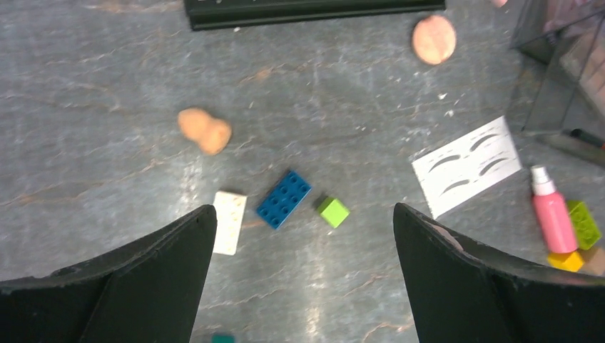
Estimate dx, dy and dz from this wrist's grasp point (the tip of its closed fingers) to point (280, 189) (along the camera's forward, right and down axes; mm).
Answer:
(195, -28, 0)

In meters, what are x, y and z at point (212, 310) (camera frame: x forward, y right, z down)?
(0.344, -0.107, 0.155)

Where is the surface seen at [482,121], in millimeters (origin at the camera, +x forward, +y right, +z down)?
(413, 236, -69)

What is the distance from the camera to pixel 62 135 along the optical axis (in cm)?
30.6

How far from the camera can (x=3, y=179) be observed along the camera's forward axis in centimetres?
29.7

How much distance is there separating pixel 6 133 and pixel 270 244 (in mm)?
282

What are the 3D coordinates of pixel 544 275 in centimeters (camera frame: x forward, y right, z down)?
(6.5, 5.0, 2.2)

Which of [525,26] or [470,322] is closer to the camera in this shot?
[470,322]

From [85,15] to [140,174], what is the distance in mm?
167

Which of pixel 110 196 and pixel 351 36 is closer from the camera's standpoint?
pixel 110 196

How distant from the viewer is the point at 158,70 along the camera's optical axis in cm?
32.3

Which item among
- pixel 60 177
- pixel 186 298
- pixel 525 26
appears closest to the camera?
pixel 186 298

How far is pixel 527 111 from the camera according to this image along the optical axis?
16.89 inches

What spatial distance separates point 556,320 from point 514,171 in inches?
17.54

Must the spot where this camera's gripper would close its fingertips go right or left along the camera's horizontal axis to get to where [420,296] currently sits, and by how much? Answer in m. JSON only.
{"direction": "right", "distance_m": 0.044}

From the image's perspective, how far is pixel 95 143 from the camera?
12.32 inches

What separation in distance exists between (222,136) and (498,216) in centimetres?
38.1

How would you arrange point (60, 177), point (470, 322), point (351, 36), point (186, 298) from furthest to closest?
point (351, 36) > point (60, 177) > point (186, 298) > point (470, 322)

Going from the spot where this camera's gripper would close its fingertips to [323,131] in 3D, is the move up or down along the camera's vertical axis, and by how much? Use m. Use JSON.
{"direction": "up", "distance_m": 0.066}

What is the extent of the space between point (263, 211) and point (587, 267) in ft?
1.519

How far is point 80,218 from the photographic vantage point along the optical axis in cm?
31.2

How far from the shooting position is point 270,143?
352 mm

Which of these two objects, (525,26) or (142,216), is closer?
(142,216)

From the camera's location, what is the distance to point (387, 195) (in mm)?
386

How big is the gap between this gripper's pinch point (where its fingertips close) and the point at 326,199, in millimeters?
211

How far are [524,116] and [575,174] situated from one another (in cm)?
12.5

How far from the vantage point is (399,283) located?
39.4 centimetres
